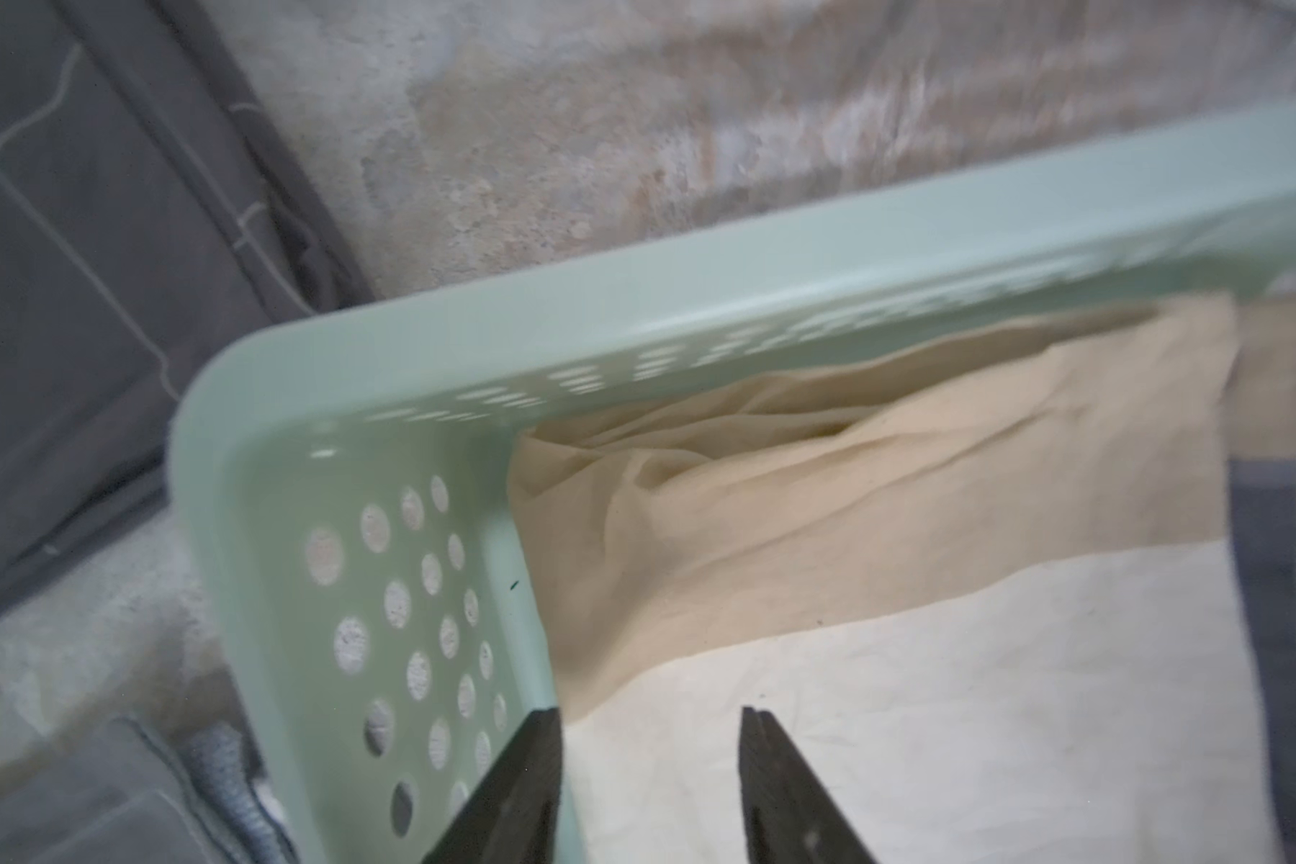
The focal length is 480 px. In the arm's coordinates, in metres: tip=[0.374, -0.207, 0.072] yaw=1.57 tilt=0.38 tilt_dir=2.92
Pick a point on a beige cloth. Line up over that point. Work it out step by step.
Beige cloth: at (734, 514)
Spot straight below the gripper: (649, 620)
Offset right in the image: about 0.023 m
Offset up in the image: about 0.028 m
Image right, in the arm's axes = (cos(yaw), sin(yaw)) = (cos(1.57), sin(1.57)) = (0.001, 1.000)
Image up, in the arm's axes = (-sin(yaw), cos(yaw)) = (-1.000, 0.001)
Move = offset right * image right + offset up * image up = 0.023 * (0.001, 1.000) + 0.028 * (-1.000, 0.001) = (-0.028, 0.023) m
Target = tip + move = (0.374, -0.207) + (-0.028, 0.023) = (0.346, -0.184) m
Distance to move = sqrt((-0.028)^2 + 0.023^2) = 0.036 m
Lined up before the move (within 0.02 m)? 0.036 >= 0.02, so no
